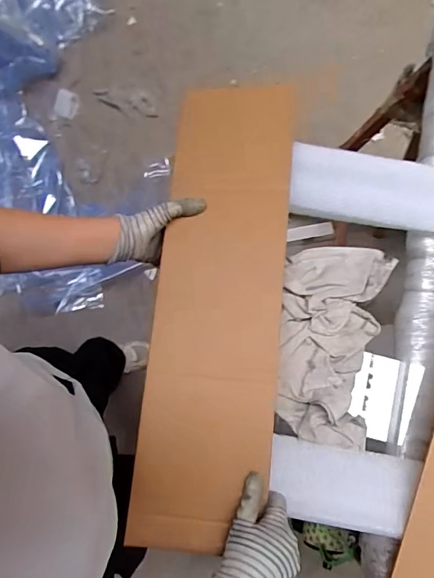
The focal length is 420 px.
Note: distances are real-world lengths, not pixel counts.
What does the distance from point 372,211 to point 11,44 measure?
1.53 meters

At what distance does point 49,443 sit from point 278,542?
0.923 ft

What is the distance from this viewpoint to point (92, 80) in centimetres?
169.9

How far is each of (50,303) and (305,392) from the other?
1157mm

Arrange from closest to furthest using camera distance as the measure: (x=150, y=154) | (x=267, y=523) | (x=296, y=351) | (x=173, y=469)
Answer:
1. (x=267, y=523)
2. (x=173, y=469)
3. (x=296, y=351)
4. (x=150, y=154)

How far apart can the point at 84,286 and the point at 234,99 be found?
102.0 centimetres

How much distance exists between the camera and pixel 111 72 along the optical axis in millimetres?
1709

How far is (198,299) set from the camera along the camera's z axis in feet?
1.95

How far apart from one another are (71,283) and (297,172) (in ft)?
3.50

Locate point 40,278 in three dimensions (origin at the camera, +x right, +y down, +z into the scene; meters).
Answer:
(-0.616, -0.033, 1.481)

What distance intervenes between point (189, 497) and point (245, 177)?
0.43 m

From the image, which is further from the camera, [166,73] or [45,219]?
[166,73]

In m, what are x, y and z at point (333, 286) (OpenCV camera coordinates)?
(0.161, -0.002, 0.588)

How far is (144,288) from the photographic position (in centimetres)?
148.2

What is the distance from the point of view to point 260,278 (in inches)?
23.18

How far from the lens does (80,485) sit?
1.184ft

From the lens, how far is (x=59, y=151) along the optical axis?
1.66 meters

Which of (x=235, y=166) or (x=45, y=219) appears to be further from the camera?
(x=235, y=166)

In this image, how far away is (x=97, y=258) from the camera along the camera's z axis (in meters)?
0.54

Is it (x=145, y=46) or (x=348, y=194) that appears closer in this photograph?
(x=348, y=194)

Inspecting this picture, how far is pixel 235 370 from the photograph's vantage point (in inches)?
21.82

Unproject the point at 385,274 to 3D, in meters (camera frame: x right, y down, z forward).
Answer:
(0.244, -0.019, 0.616)

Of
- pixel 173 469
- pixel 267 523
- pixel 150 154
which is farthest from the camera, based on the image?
pixel 150 154
